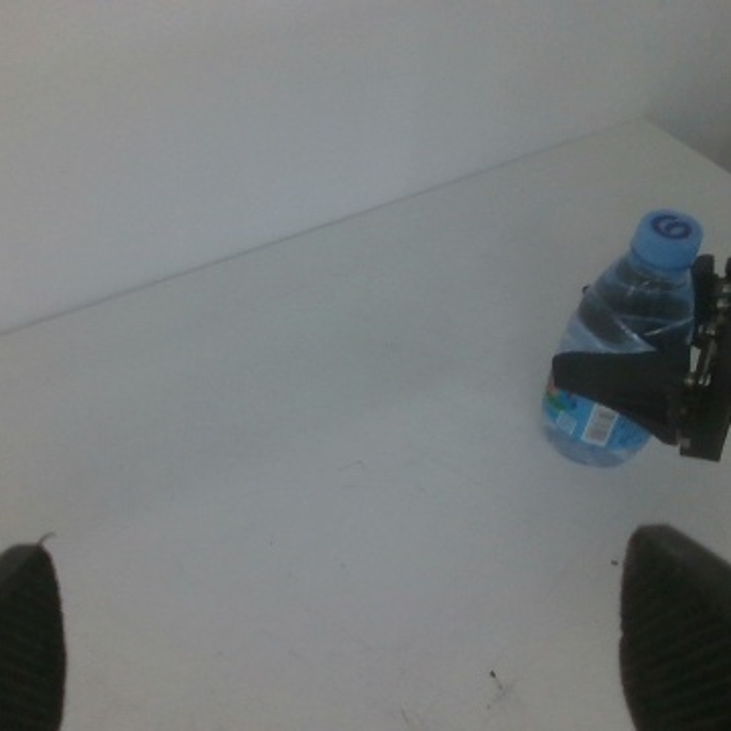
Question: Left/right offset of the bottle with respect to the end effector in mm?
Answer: 165 millimetres to the right

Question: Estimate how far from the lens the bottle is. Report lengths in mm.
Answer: 483 millimetres

